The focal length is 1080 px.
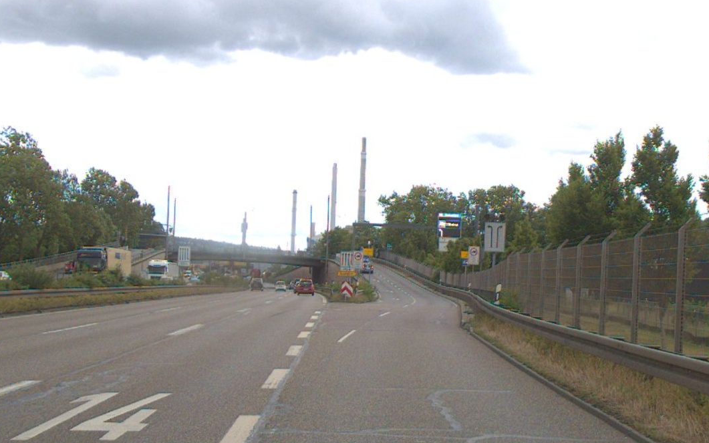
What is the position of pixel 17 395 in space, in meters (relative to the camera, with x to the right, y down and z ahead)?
(-4.13, 2.04, 13.26)

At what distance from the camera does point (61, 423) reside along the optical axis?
10.8m

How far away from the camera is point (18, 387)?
46.5 ft

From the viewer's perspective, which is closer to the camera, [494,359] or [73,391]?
[73,391]

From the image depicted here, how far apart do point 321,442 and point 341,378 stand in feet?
21.5

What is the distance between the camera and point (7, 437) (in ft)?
32.3

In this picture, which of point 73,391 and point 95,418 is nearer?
point 95,418

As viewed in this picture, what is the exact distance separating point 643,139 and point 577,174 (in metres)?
15.8

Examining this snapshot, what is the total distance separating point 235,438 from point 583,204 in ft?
85.9

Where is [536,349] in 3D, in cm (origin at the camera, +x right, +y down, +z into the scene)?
(353, 236, 2068)

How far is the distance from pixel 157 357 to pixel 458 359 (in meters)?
5.62

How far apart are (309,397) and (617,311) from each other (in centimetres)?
721

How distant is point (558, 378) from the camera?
602 inches

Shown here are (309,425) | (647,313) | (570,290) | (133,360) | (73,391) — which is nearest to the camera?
(309,425)

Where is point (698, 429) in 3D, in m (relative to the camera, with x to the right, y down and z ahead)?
(3.15, 1.82, 9.75)

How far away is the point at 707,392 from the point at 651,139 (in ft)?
53.0

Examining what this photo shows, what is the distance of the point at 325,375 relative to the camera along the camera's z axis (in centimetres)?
1641

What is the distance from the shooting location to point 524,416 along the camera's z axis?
38.3 feet

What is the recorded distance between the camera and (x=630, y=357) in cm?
1346

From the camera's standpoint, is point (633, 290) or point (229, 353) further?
point (229, 353)

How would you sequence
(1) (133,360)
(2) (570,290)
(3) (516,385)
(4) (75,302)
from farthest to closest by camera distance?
(4) (75,302) > (2) (570,290) > (1) (133,360) > (3) (516,385)

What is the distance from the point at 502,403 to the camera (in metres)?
12.8

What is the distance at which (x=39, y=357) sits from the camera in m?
19.6
